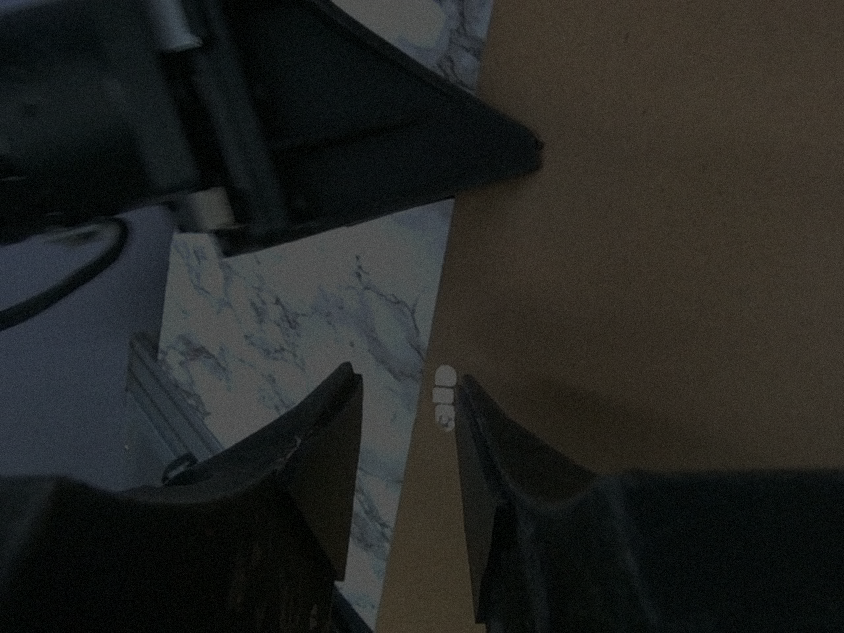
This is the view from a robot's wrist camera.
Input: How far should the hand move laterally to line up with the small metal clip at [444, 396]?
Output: right by 1.3cm
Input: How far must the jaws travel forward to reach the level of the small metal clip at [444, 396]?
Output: 1.8cm
